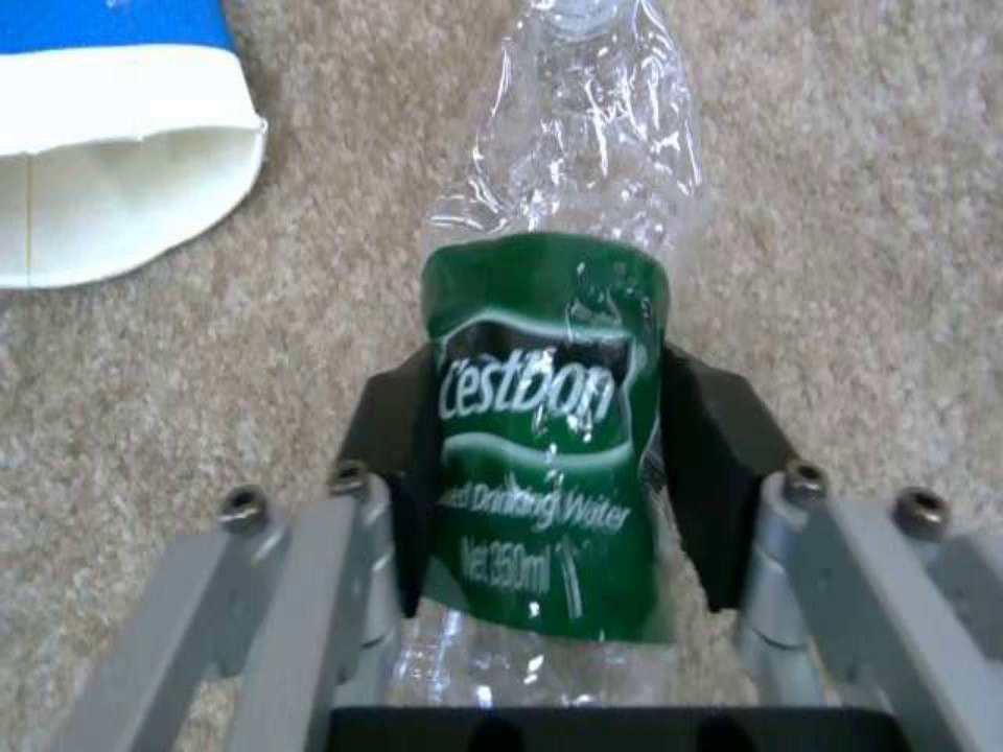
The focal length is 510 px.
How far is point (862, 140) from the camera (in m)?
0.147
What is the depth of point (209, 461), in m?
0.143
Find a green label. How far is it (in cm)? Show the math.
Location: (544, 320)
Edge pixels: (444, 438), (657, 436)
Span in the image = sqrt((657 - 444)**2 + (438 - 436)**2) = 213 px
True span ~ 4.5 cm
Distance from the camera = focal length * true span / span in the image = 510 * 4.5 / 213 = 10.8 cm
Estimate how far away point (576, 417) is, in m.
0.099
